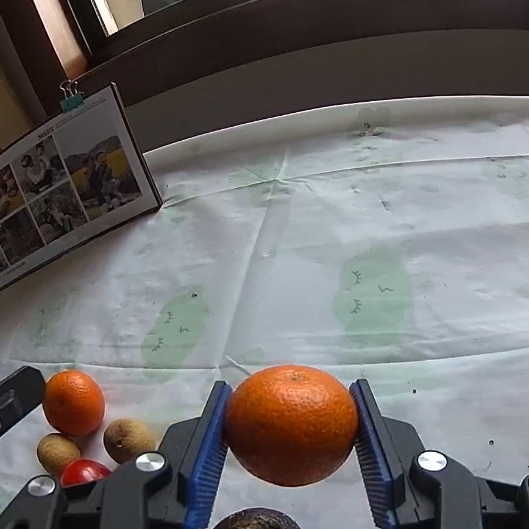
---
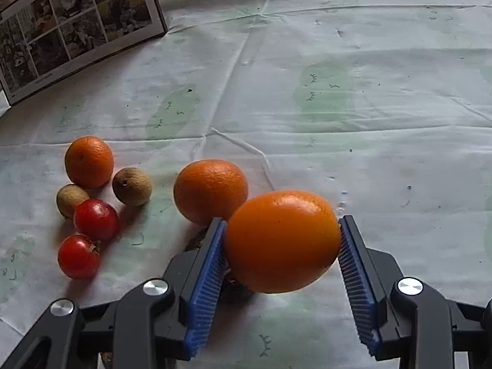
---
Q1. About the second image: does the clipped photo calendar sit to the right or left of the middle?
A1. left

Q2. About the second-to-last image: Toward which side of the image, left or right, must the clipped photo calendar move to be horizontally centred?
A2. right

